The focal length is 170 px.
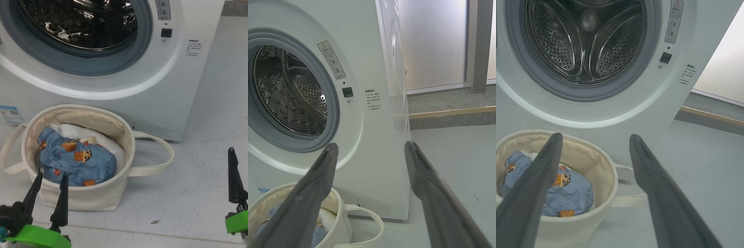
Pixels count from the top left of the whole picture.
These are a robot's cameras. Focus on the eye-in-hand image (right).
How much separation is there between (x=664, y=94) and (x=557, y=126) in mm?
302

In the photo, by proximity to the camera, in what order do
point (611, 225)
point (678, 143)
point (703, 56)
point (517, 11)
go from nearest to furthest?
point (517, 11), point (703, 56), point (611, 225), point (678, 143)

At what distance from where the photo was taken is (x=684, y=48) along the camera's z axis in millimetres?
391

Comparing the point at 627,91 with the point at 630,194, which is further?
the point at 630,194

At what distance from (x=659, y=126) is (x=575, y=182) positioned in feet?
0.908

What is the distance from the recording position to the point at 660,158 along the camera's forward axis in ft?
2.899

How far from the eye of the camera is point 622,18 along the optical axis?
14.91 inches

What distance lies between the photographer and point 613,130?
0.499 meters

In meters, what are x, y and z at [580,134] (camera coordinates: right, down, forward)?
(-0.118, 0.033, 0.498)

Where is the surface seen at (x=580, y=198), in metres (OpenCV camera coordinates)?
(-0.085, 0.161, 0.365)

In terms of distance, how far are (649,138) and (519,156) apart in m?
0.372

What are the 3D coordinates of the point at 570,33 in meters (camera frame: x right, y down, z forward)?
(-0.118, -0.216, 0.387)

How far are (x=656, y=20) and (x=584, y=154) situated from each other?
381 mm

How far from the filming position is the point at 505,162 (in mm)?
396

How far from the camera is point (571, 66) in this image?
43.1cm

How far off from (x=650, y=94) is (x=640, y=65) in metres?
0.084

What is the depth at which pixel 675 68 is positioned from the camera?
0.416 meters

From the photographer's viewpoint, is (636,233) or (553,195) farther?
(636,233)

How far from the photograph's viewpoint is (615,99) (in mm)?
462

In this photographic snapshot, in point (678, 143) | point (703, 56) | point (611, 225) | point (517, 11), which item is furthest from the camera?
point (678, 143)

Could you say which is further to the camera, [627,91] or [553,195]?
[627,91]

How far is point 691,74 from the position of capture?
0.420 meters

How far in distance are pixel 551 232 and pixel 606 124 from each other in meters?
0.286
